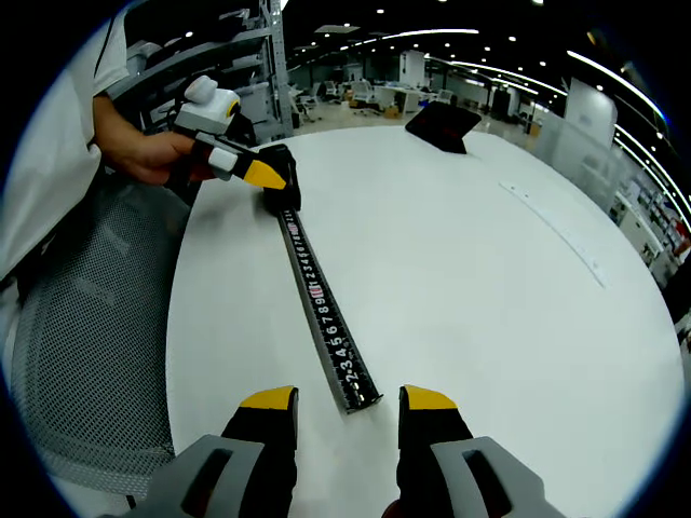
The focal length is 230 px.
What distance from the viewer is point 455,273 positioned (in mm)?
216

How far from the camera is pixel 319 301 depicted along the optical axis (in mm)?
191

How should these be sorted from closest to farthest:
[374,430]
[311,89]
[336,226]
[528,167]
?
[374,430]
[336,226]
[528,167]
[311,89]

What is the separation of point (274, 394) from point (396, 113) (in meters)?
4.378

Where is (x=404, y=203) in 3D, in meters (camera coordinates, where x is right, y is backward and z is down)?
(0.076, -0.292, -0.096)

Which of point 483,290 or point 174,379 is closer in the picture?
point 174,379

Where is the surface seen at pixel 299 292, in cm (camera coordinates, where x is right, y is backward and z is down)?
(-4.4, -20.6, 1.7)

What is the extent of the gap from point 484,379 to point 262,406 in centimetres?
16.4

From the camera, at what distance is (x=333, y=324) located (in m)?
0.176

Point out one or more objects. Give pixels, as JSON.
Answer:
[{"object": "mesh chair", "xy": [96, 345]}]

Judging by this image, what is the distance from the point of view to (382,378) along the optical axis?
0.156 metres

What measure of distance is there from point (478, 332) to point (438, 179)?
272 millimetres

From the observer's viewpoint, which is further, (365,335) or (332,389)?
(365,335)

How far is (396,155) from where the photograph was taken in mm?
403

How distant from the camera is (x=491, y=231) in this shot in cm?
25.9

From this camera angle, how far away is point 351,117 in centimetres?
325.3

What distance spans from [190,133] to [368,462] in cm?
36.5

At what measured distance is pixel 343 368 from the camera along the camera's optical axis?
5.94 inches
